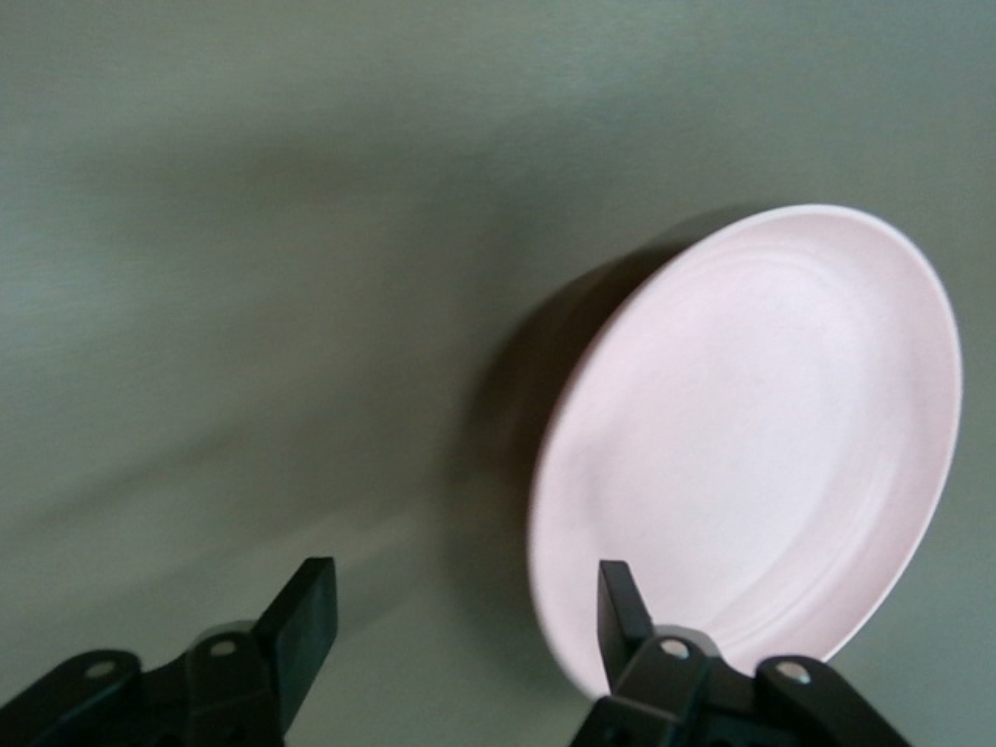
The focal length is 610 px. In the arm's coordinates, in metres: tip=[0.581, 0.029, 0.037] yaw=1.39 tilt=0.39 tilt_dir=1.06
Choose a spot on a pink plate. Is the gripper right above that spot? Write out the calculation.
Pink plate: pixel (763, 452)
Going straight down, the gripper lands at: (428, 545)
Offset right in the picture ≈ 0.139 m
Offset up in the picture ≈ 0.013 m
Picture right, in the arm's axes = (cos(yaw), sin(yaw)) = (cos(1.39), sin(1.39)) = (0.180, 0.984)
Picture up, in the arm's axes = (-sin(yaw), cos(yaw)) = (-0.984, 0.180)
Move = offset right × picture right + offset up × picture up = 0.139 × (0.180, 0.984) + 0.013 × (-0.984, 0.180) = (0.012, 0.139) m
Target = tip + move = (0.581, 0.029) + (0.012, 0.139) = (0.593, 0.168) m
Length of the move = √(0.012² + 0.139²) = 0.140 m
Lined up (within 0.02 m)? 0.140 ≥ 0.02, so no
